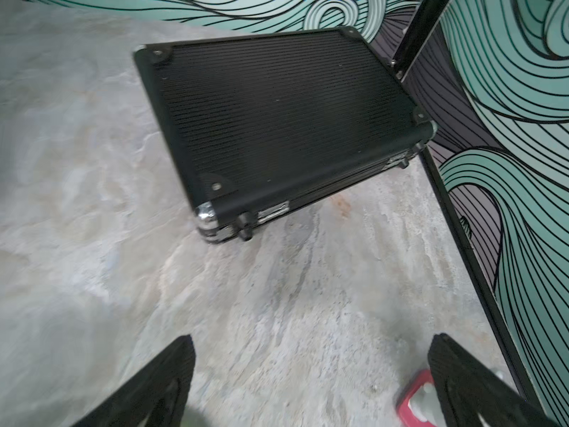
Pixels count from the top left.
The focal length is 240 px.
Is the distance from the camera to the point at (352, 235) smaller than the distance from the camera to the point at (344, 353)?
[A] Yes [B] No
Answer: [B]
How much distance separates the camera from the black case near (281, 114)?
[A] 6.2 cm [B] 15.9 cm [C] 25.5 cm [D] 10.0 cm
Answer: [C]
please estimate depth for the point at (489, 90)
[A] 29.6 cm [B] 59.0 cm
Answer: [A]
What depth would a depth sensor at the camera report for the point at (431, 42)?
[A] 6.6 cm [B] 37.8 cm [C] 21.2 cm [D] 11.8 cm
Answer: [B]
What is the direct line distance between the point at (431, 42) and the black case near (281, 114)?
[A] 149.6 cm [B] 32.8 cm [C] 319.5 cm [D] 70.0 cm
Answer: [B]
Calculate the distance from the point at (230, 179) to the point at (344, 353).
[A] 35.8 cm [B] 18.4 cm
Answer: [B]
Need depth of the point at (68, 249) from the camera.
[A] 31.9 cm [B] 16.2 cm [C] 22.8 cm
Answer: [C]
